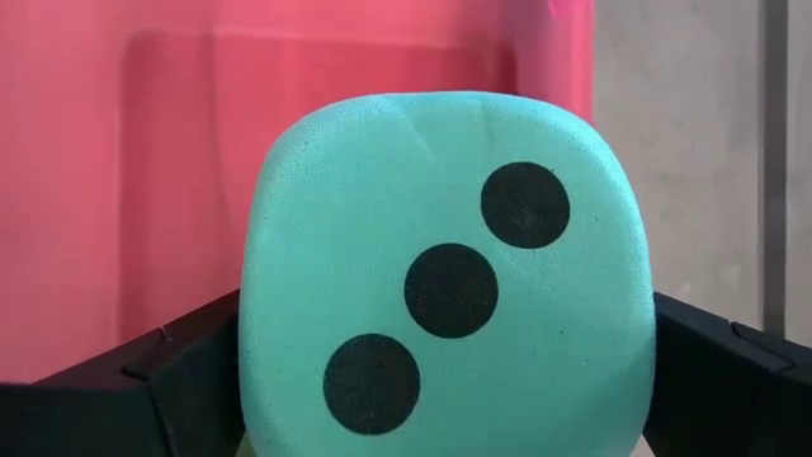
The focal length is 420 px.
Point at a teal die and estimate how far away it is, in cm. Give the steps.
Location: (447, 305)
Opposite edges: (244, 274), (650, 274)
Size in pixels = 650 − 244 = 406 px
True size ≈ 7.6 cm
Depth = focal length × true size / size in pixels = 420 × 7.6 / 406 = 7.9 cm
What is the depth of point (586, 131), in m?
0.08
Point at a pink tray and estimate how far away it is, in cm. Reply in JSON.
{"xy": [156, 88], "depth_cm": 17.7}
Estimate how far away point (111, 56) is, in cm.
17.5
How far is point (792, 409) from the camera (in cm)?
5.7
